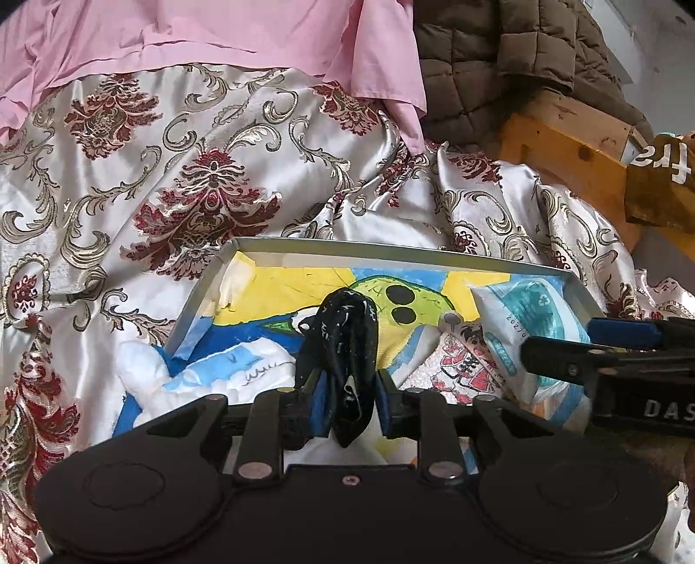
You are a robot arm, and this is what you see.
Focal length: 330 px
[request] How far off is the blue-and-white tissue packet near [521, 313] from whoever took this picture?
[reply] Somewhere near 0.162 meters.
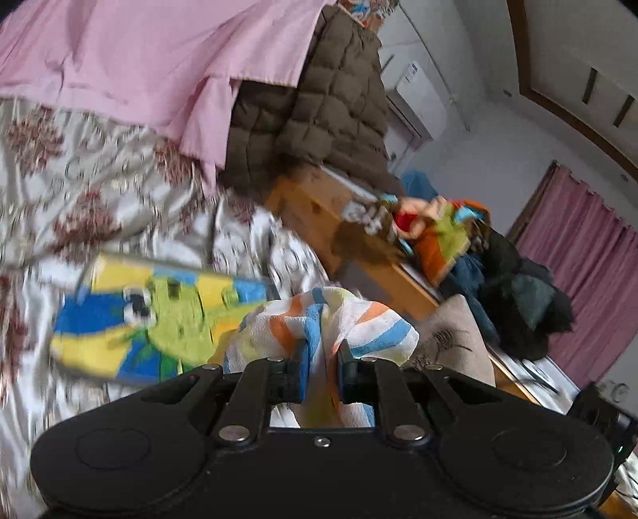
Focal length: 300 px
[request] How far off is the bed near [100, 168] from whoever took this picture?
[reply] Somewhere near 0.448 meters.
